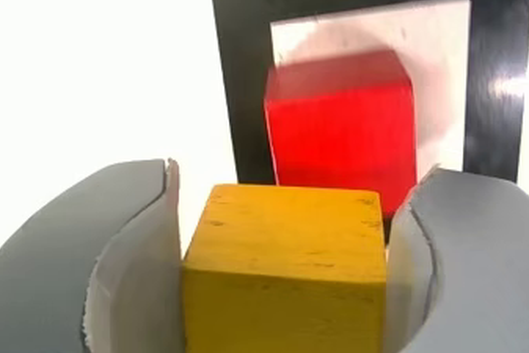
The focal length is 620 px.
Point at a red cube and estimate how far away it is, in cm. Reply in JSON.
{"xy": [341, 129], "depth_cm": 17.4}
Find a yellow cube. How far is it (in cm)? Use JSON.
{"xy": [284, 292], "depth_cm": 11.5}
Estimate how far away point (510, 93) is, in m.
0.20
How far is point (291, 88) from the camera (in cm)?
18.2
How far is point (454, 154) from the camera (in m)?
0.21
